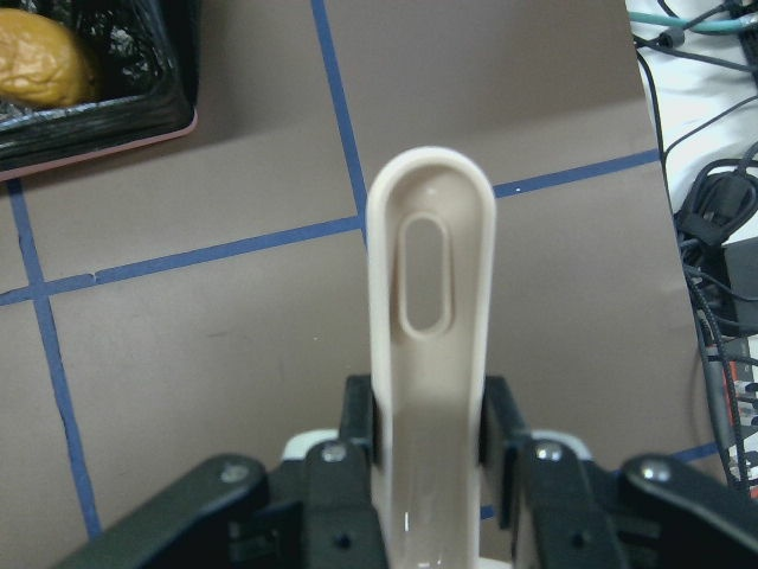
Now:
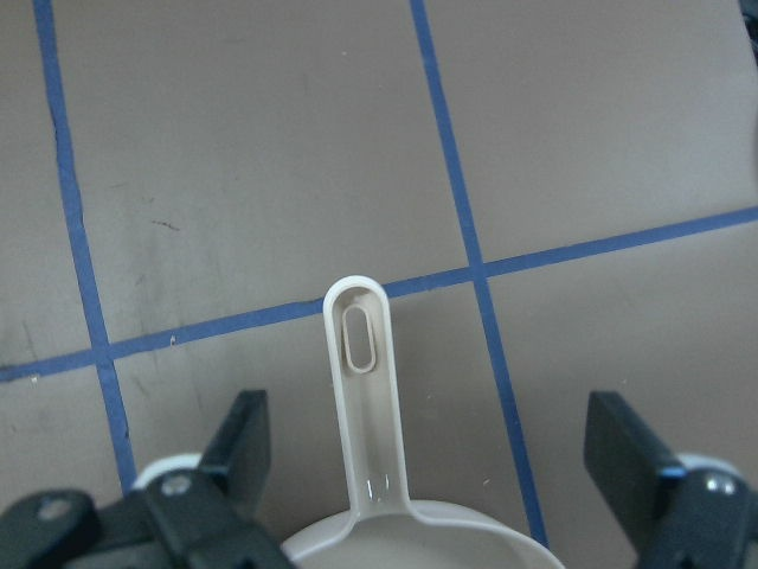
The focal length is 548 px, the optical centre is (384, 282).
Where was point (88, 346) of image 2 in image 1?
out of view
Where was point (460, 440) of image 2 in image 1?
out of view
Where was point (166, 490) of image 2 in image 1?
on the gripper
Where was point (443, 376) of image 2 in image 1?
out of view
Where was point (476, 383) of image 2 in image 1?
out of view
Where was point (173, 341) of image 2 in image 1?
out of view
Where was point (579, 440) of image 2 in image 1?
out of view
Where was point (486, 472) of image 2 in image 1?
out of view
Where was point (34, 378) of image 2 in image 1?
out of view
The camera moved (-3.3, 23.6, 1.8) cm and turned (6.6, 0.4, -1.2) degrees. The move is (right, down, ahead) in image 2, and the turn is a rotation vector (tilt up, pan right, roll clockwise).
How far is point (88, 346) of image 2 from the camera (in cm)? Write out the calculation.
Match in image 1: out of view, so can't triangulate
Depth ≈ 32.2 cm
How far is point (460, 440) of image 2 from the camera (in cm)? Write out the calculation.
Match in image 1: out of view, so can't triangulate
Depth ≈ 33.6 cm
